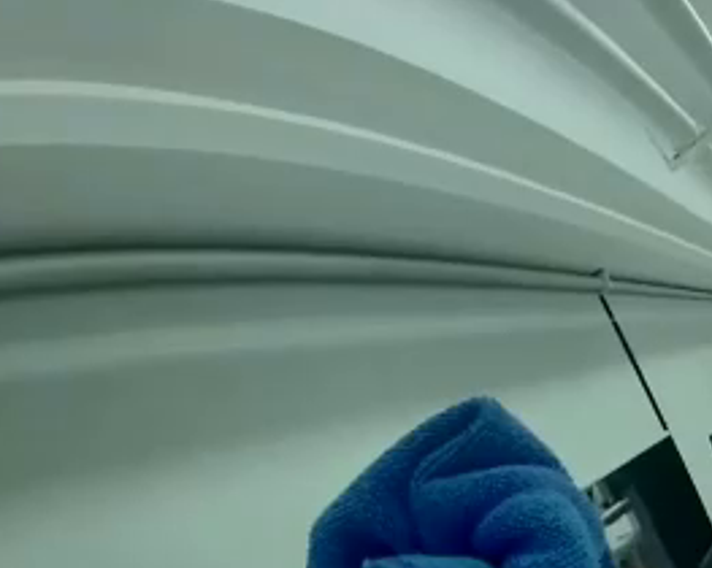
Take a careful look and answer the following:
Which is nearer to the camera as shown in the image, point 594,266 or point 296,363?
point 296,363

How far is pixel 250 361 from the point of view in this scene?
0.707m

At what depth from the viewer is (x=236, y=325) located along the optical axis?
737 mm

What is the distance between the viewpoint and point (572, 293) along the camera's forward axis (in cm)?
119.6

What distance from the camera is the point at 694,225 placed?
1516mm

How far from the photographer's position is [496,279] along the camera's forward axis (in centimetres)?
103.8

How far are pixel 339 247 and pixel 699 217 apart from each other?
172.0 centimetres

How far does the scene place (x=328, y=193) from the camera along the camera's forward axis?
750 mm

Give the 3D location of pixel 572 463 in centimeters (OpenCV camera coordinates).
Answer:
(47.0, 41.3, 78.3)

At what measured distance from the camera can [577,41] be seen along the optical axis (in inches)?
30.30

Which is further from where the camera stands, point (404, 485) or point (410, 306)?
point (410, 306)

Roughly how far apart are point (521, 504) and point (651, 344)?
1.549 meters

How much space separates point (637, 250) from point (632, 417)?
614mm

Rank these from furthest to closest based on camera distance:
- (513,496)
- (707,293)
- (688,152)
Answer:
(707,293)
(688,152)
(513,496)

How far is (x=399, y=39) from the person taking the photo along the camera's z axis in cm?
83.2

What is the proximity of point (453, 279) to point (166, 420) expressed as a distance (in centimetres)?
66.5

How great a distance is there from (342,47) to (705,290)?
2.324m

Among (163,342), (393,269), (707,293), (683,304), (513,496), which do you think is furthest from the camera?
(707,293)

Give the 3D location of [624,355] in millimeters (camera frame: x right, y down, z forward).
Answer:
(850, 216, 1117)

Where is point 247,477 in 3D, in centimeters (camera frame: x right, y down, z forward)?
(-17.1, 26.7, 59.1)

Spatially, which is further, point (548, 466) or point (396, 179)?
point (396, 179)

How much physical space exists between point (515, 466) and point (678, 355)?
1.724 metres

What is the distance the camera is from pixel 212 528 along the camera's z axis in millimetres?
532
